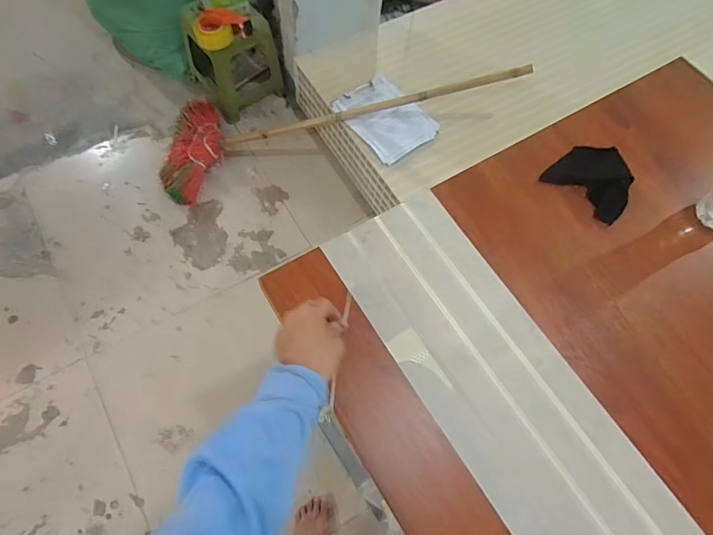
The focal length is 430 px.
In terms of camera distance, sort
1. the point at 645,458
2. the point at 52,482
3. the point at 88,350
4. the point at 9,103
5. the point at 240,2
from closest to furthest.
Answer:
the point at 645,458 → the point at 52,482 → the point at 88,350 → the point at 240,2 → the point at 9,103

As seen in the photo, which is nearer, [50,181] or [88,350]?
[88,350]

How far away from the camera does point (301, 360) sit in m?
0.477

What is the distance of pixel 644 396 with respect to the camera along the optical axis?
57.4 cm

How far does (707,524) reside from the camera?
516 mm

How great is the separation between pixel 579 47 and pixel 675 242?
4.400ft

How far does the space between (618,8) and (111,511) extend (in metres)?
2.432

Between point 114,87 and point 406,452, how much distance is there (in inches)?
74.88

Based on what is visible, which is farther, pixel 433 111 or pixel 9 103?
pixel 9 103

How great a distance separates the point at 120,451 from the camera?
1.210 metres

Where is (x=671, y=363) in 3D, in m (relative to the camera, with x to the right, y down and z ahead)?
(0.420, 0.129, 0.596)

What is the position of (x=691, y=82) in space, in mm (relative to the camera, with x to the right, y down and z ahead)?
(596, -329, 818)

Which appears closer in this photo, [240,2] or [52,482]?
[52,482]

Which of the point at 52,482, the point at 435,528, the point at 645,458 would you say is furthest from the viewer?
the point at 52,482

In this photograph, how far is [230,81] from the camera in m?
1.587

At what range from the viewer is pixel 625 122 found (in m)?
0.774

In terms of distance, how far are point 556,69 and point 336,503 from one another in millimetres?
1708

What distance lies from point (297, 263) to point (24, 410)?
3.904 feet

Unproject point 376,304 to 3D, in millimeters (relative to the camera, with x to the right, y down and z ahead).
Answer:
(26, 53, 601)

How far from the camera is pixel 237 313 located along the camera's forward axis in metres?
1.431

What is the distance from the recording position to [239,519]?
346 mm

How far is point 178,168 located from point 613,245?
1389mm

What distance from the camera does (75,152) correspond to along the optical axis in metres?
1.624
